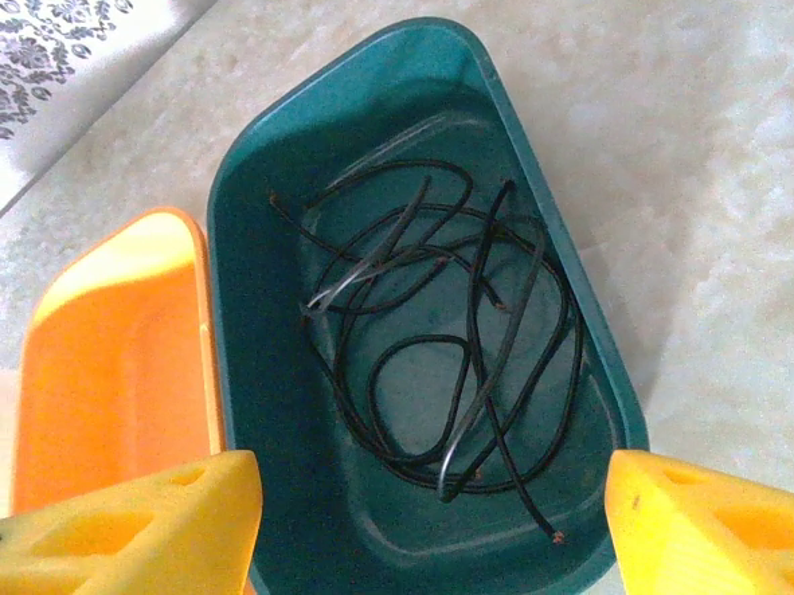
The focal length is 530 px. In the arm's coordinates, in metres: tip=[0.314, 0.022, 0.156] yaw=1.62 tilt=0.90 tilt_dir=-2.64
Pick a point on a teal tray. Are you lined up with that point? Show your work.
Teal tray: pixel (257, 288)
Spot straight below the gripper: (606, 466)
Error right in the picture ≈ -0.157 m
Error up in the picture ≈ 0.088 m
Picture right, in the arm's axes = (cos(yaw), sin(yaw)) = (cos(1.62), sin(1.62)) = (-0.049, 0.999)
Picture up, in the arm's axes = (-sin(yaw), cos(yaw)) = (-0.999, -0.049)
Move = error right × picture right + error up × picture up = -0.157 × (-0.049, 0.999) + 0.088 × (-0.999, -0.049) = (-0.080, -0.161) m
New position = tip + move = (0.314, 0.022) + (-0.080, -0.161) = (0.234, -0.139) m
Distance to move = √((-0.080)² + (-0.161)²) = 0.180 m
Lined up (within 0.02 m)? 0.180 ≥ 0.02, so no
